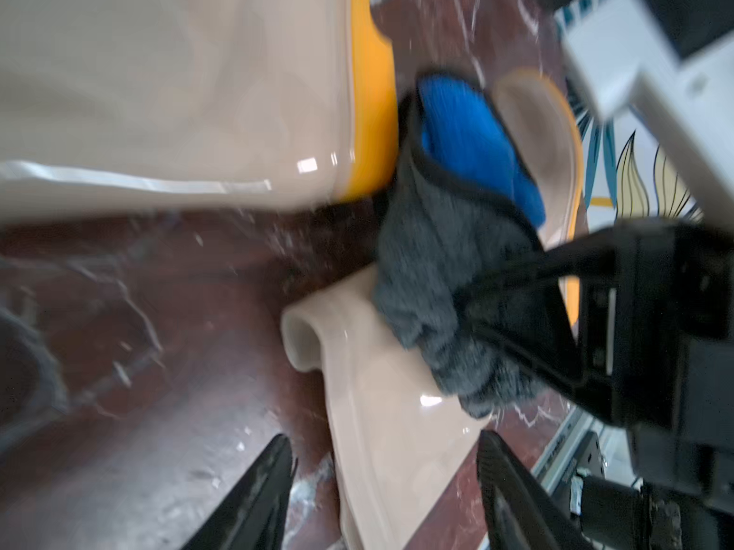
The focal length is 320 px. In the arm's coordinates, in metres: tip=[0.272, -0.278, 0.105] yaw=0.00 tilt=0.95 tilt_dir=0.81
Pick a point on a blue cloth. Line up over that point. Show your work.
Blue cloth: pixel (466, 141)
Where the gripper would land: (258, 395)
Offset right in the picture ≈ 0.042 m
Offset up in the picture ≈ 0.104 m
Picture right, in the arm's axes = (cos(yaw), sin(yaw)) = (cos(0.00), sin(0.00)) = (1.000, 0.000)
Picture up, in the arm's axes = (-sin(yaw), cos(yaw)) = (0.000, 1.000)
Move = offset right · picture right + offset up · picture up = 0.042 · (1.000, 0.000) + 0.104 · (0.000, 1.000) = (0.042, 0.104) m
New position = tip + move = (0.272, -0.278) + (0.042, 0.104) = (0.314, -0.174) m
Distance to move = √(0.042² + 0.104²) = 0.112 m
Already lined up (within 0.02 m)? 0.112 ≥ 0.02, so no
